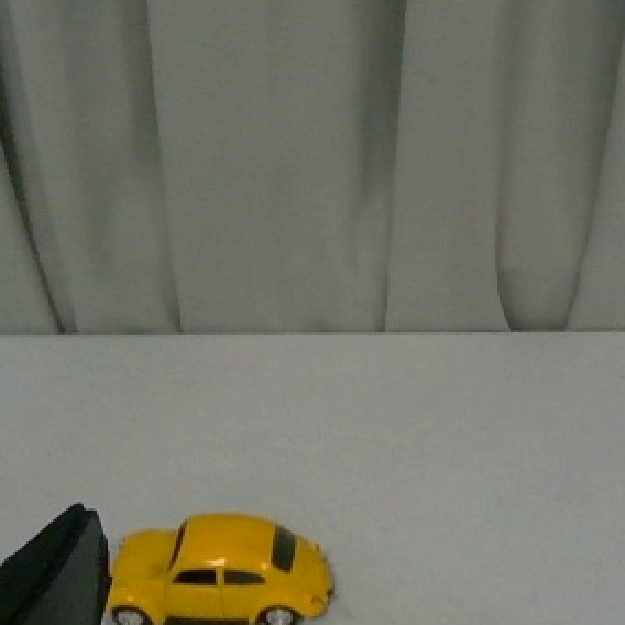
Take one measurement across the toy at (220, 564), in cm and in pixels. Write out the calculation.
True size ≈ 4.6 cm
Edges: (220, 513), (220, 621)
Size in the image = 621 − 513 = 108 px
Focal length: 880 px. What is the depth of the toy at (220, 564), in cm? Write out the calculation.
Depth = focal length × true size ÷ size in the image = 880 × 4.6 ÷ 108 = 37.5 cm
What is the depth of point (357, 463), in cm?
51.0
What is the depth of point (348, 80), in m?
0.475
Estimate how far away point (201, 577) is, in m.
0.371
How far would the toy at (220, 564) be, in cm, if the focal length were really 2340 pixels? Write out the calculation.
Depth = focal length × true size ÷ size in the image = 2340 × 4.6 ÷ 108 = 99.7 cm
